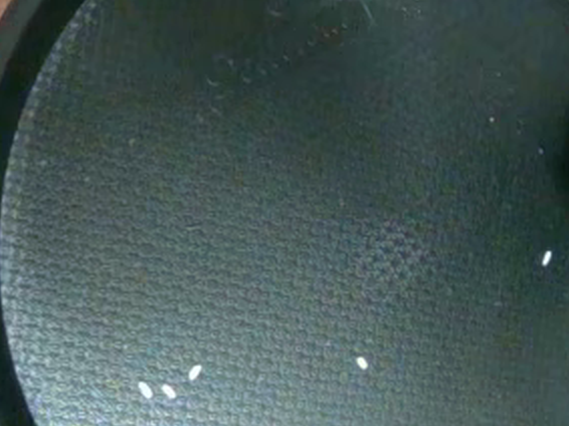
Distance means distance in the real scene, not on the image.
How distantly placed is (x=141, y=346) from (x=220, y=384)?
3.5cm

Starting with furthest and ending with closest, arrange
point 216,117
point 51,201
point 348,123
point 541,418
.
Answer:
point 541,418, point 348,123, point 216,117, point 51,201

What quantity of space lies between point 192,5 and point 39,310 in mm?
134

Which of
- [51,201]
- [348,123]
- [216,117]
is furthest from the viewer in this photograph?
[348,123]

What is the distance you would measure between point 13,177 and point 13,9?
0.193 ft

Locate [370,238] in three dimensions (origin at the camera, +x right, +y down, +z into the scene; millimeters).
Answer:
(38, 11, 287)

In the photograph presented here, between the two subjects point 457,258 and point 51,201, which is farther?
point 457,258

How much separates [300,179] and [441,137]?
0.072m

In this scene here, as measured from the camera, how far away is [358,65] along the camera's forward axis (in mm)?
291

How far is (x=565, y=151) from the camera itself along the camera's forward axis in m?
0.327

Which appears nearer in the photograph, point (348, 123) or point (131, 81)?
point (131, 81)

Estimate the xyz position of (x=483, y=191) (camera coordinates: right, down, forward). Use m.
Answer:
(0.093, -0.010, 0.309)

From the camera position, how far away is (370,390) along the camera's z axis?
0.281 metres

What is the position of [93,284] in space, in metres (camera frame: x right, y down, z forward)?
(-0.072, 0.027, 0.245)

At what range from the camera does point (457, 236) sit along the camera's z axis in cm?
30.2

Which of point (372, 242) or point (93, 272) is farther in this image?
point (372, 242)

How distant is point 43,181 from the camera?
243mm

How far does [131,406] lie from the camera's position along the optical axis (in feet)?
0.809

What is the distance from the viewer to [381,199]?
0.290 metres

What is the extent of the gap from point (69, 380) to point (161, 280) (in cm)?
5.1

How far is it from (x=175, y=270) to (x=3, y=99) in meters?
0.088

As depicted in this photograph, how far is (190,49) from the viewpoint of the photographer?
0.872 feet

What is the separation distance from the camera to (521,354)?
310mm
